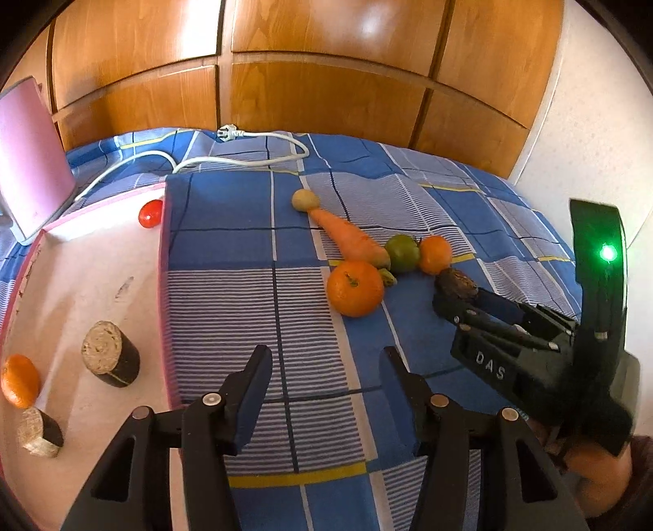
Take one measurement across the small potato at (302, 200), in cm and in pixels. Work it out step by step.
Physical span: about 2.5 cm
Edges: (292, 204), (316, 195)
Span in the image = sqrt((316 - 292)^2 + (204 - 195)^2) = 26 px
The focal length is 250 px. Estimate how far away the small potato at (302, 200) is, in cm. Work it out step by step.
Distance = focal length * physical span / span in the image = 250 * 2.5 / 26 = 24.0 cm
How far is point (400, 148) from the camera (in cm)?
42.3
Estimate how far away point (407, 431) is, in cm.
6.9
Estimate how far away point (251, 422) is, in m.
0.078
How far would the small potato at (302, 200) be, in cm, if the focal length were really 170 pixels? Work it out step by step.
Distance = focal length * physical span / span in the image = 170 * 2.5 / 26 = 16.3 cm
